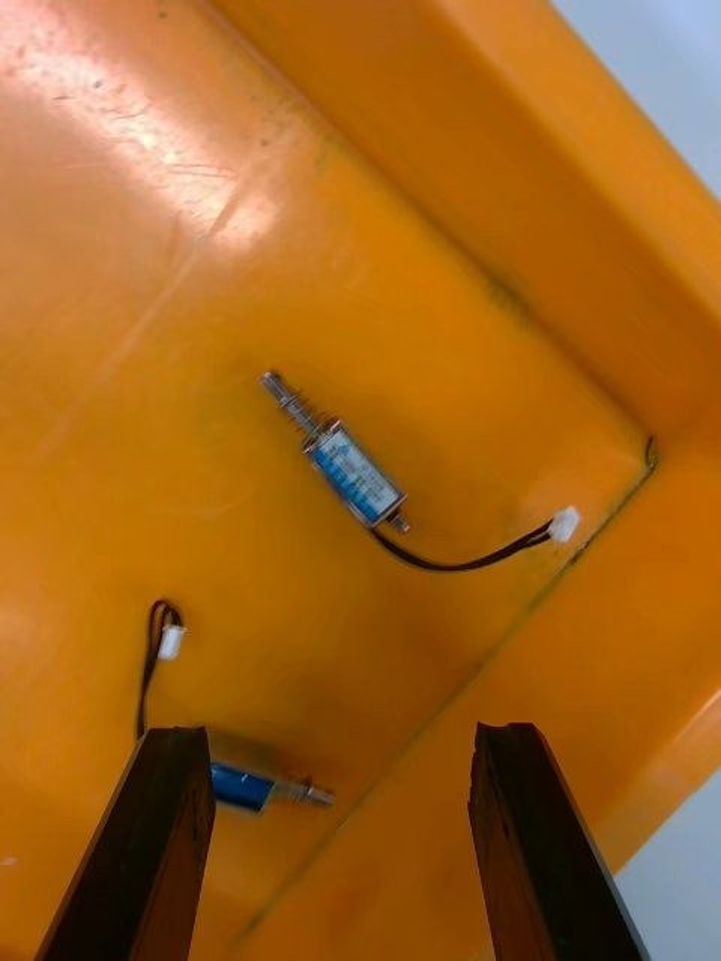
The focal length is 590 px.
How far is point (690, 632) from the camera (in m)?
0.150
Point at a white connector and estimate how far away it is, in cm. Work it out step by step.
Pixel: (564, 526)
Endpoints: (555, 541), (573, 506)
Size in pixels = √((573 − 555)² + (541 − 506)²) = 39 px
True size ≈ 1.3 cm
Depth = focal length × true size / size in pixels = 590 × 1.3 / 39 = 19.7 cm
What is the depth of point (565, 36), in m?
0.104
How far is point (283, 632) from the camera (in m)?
0.187
